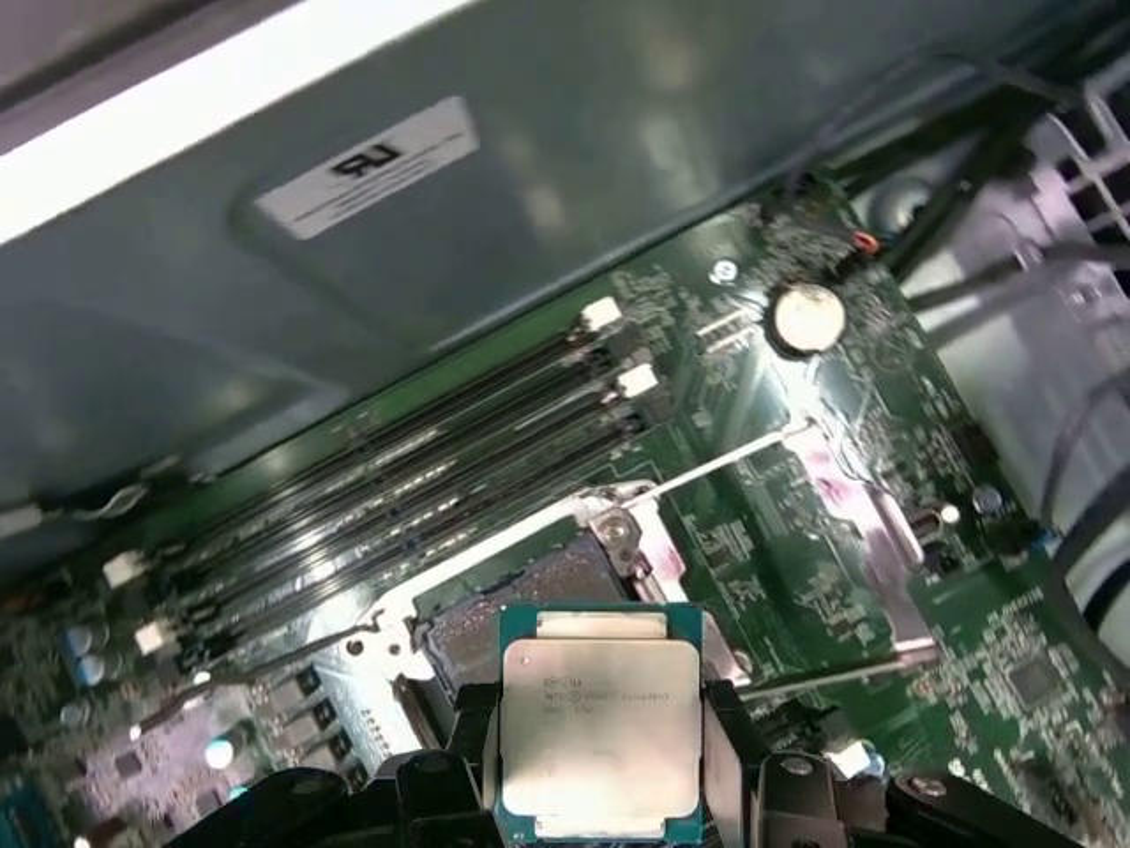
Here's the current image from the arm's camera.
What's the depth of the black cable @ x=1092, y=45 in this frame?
19.7 centimeters or so.
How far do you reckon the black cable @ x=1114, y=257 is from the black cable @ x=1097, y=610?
Approximately 10.4 centimeters.
